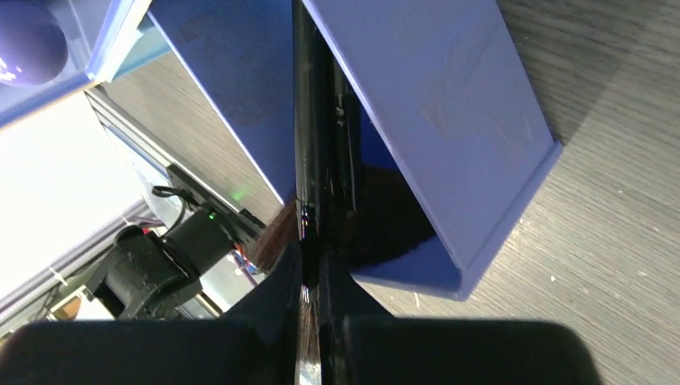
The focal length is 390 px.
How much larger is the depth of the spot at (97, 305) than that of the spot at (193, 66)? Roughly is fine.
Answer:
9 inches
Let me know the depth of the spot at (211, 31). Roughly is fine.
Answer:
6 inches
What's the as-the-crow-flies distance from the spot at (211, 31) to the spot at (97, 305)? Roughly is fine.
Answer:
14 inches
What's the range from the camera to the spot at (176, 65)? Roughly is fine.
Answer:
12 inches
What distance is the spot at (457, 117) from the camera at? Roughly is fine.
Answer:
5 inches
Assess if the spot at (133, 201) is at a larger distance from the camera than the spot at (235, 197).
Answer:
Yep
